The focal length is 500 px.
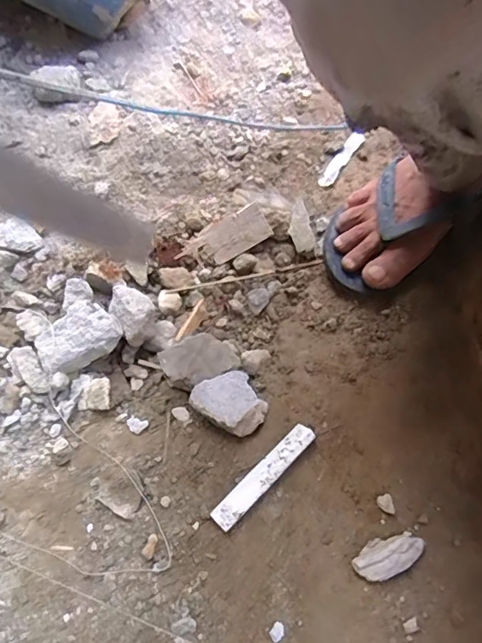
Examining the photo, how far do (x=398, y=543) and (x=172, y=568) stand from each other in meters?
0.19

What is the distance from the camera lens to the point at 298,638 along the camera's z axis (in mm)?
404

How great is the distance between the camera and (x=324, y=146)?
0.61 metres

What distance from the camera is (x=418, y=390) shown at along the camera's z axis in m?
0.47

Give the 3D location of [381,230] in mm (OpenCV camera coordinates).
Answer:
(136, -87, 509)

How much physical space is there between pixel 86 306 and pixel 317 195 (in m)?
0.28

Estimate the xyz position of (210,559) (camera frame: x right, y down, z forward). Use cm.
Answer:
(-2.6, 20.5, 42.0)

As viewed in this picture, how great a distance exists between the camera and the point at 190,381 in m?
0.47

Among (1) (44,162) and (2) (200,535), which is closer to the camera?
(2) (200,535)

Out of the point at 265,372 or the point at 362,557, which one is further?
the point at 265,372

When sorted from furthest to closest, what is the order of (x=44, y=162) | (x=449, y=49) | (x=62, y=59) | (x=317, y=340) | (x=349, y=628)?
(x=62, y=59) → (x=44, y=162) → (x=317, y=340) → (x=349, y=628) → (x=449, y=49)

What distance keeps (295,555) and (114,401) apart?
214mm

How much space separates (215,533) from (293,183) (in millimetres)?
384

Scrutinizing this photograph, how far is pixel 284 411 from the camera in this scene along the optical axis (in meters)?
0.47

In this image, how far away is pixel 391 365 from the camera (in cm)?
48.5

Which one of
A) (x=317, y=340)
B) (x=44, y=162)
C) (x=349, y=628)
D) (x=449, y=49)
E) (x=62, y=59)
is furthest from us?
(x=62, y=59)

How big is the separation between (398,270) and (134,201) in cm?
28.7

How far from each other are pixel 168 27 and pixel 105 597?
65.6 centimetres

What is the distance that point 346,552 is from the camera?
428 mm

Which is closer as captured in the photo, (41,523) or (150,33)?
(41,523)

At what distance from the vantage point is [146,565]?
0.41m

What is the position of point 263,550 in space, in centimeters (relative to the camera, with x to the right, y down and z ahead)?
(2.0, 19.8, 42.6)

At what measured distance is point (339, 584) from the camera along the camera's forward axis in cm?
42.1
